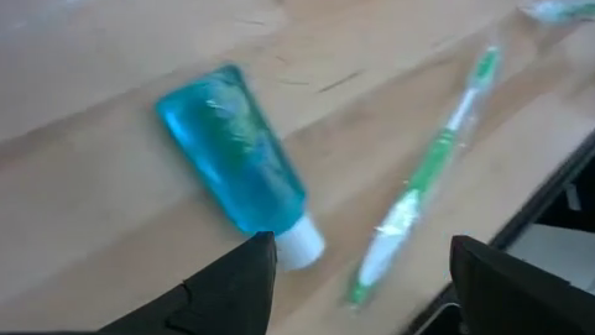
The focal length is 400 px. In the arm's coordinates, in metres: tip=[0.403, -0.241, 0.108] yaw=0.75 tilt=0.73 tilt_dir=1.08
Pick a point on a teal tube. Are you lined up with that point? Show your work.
Teal tube: at (234, 153)
Where the gripper would land if lowered straight down: (239, 210)
Offset right in the image ≈ -0.004 m
Offset up in the image ≈ 0.024 m
Image right, in the arm's axes = (cos(yaw), sin(yaw)) = (cos(0.75), sin(0.75)) = (0.732, 0.682)
Image up, in the arm's axes = (-sin(yaw), cos(yaw)) = (-0.682, 0.732)
Move = offset right · image right + offset up · image up = -0.004 · (0.732, 0.682) + 0.024 · (-0.682, 0.732) = (-0.019, 0.015) m
Target = tip + move = (0.403, -0.241) + (-0.019, 0.015) = (0.384, -0.226) m
Distance to move = √((-0.019)² + 0.015²) = 0.024 m
Lined up (within 0.02 m)? 0.024 ≥ 0.02, so no
